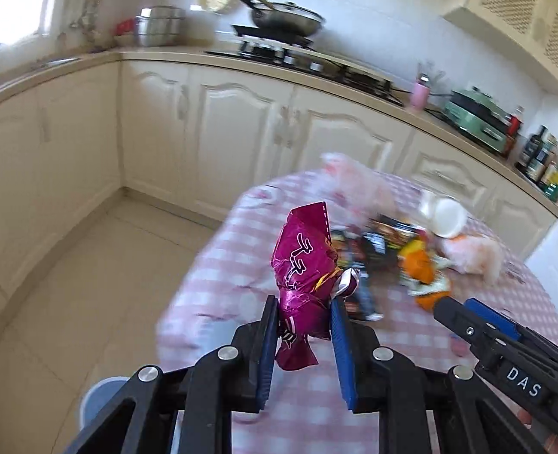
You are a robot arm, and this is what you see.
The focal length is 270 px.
Estimate how far from the lens the spot at <234, 82> is. Use cm. Return JSON.
Answer:
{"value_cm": 82.3}
Estimate how far from the lens the spot at <149, 398> is. Use cm. Return JSON.
Answer:
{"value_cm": 5.4}
Estimate how far from the lens the spot at <332, 160> is. Use cm. Return JSON.
Answer:
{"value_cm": 32.2}
Estimate how far from the lens the spot at <187, 58> is. Use cm. Return JSON.
Answer:
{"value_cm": 79.8}
Estimate how far from the lens the spot at <263, 109> is. Use cm. Return JSON.
Answer:
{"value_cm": 85.8}
Estimate how far from the lens the spot at <177, 203> is. Use cm. Return JSON.
Answer:
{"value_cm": 123.7}
The spot at <177, 203> from the spot at <149, 398>, distance? Use cm. Return JSON.
Answer:
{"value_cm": 128.1}
